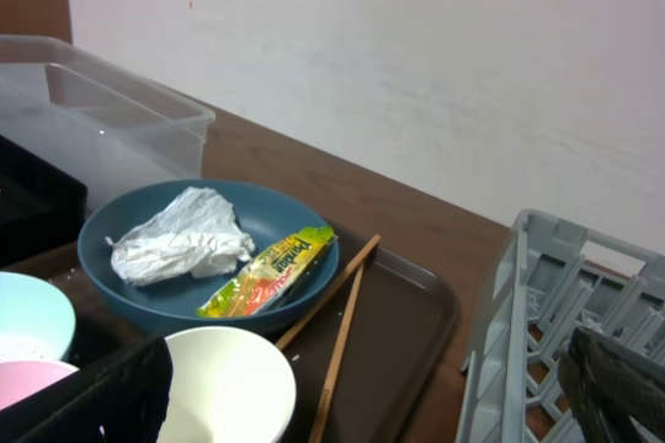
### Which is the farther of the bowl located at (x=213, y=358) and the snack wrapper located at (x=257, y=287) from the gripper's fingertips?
snack wrapper

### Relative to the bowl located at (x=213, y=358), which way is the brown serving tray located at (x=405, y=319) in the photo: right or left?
right

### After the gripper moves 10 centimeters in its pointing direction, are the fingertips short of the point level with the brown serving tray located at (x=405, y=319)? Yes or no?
yes

